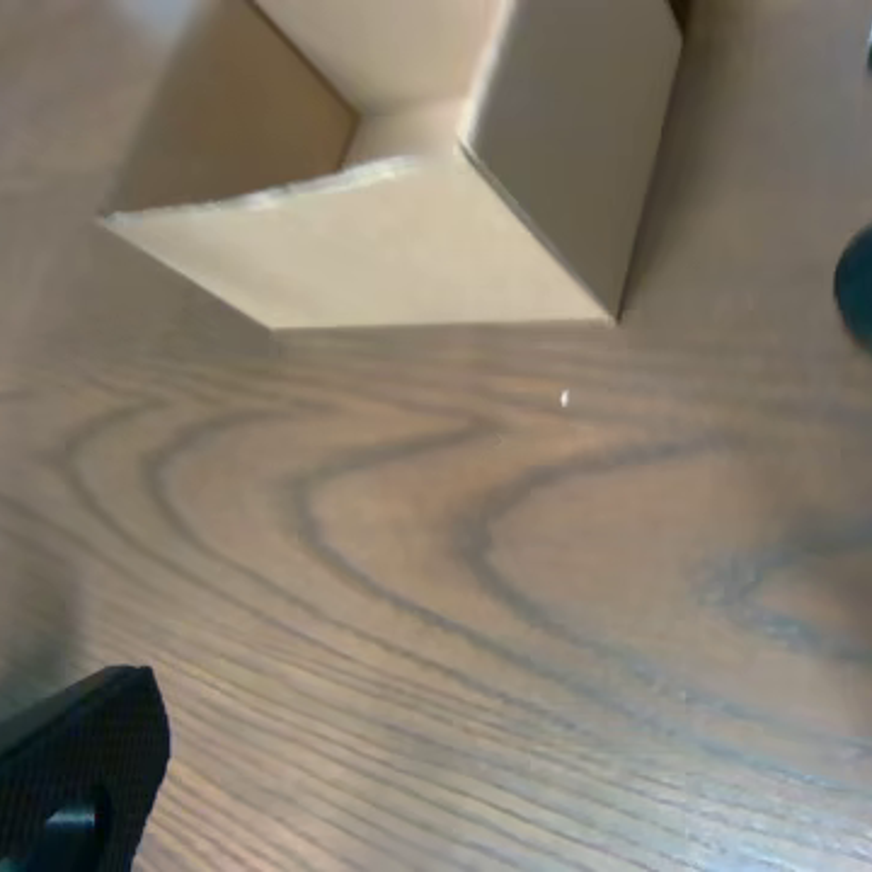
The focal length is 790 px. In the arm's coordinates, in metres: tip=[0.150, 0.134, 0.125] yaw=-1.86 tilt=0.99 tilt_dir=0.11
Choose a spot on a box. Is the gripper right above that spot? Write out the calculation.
Box: pixel (388, 170)
Where the gripper would land: (800, 774)
Gap right in the picture ≈ -0.067 m
Gap up in the picture ≈ 0.153 m
Picture right, in the arm's axes = (cos(yaw), sin(yaw)) = (cos(-1.86), sin(-1.86)) = (-0.285, -0.958)
Picture up, in the arm's axes = (-sin(yaw), cos(yaw)) = (0.958, -0.285)
Move = gap right * picture right + gap up * picture up = -0.067 * (-0.285, -0.958) + 0.153 * (0.958, -0.285) = (0.166, 0.021) m
Target = tip + move = (0.150, 0.134) + (0.166, 0.021) = (0.316, 0.155) m
Distance to move = sqrt(0.166^2 + 0.021^2) = 0.167 m
Lined up (within 0.02 m)? 0.167 >= 0.02, so no
